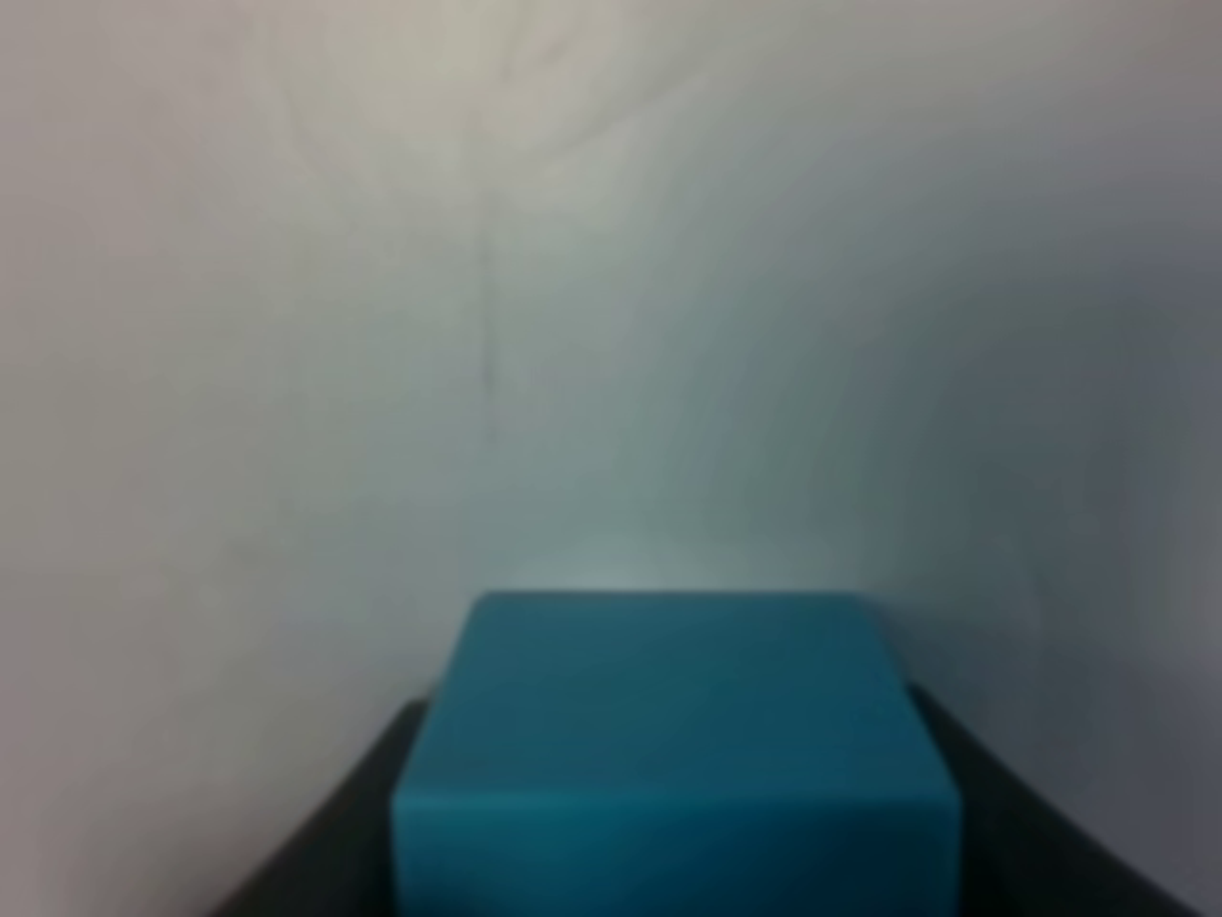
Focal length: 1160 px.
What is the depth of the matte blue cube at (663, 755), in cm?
9.3
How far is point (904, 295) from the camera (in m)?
0.108
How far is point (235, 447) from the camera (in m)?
0.115
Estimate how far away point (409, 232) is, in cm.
10.9
